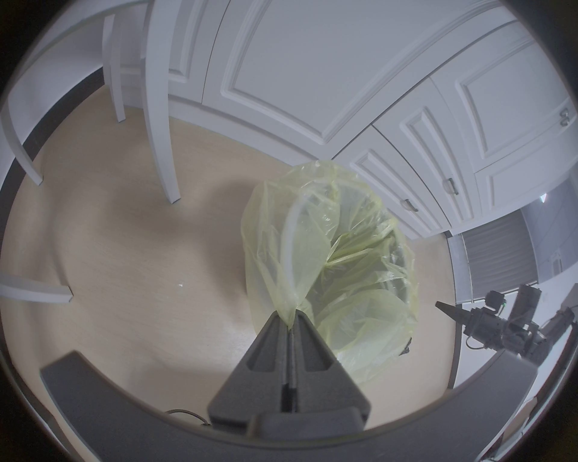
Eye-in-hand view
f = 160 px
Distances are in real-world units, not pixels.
Query: How far does the spot at (348, 166) sit from the spot at (212, 179)? Reply in plain English.
Result: About 15.6 inches apart.
Query: Can you tell if the spot at (212, 179) is closer to the camera than the spot at (326, 156)?
Result: Yes
Query: What's the depth to the spot at (348, 166)? Reply in plain English.
Result: The spot at (348, 166) sits about 17.6 inches away.
Query: depth of the spot at (198, 255)
Reply in plain English.
Result: Close to 11.5 inches.
Query: Seen from the camera, which is farther off, the spot at (224, 219) or the spot at (184, 251)? Reply in plain English.
Result: The spot at (224, 219) is more distant.
Query: What distance separates the spot at (234, 227) from the camera? Reply in plain English.
Result: I'd say 13.7 inches.
Query: Quick check: how far is the spot at (234, 227) from the spot at (184, 251)? Reply in plain English.
Result: ~4.8 inches
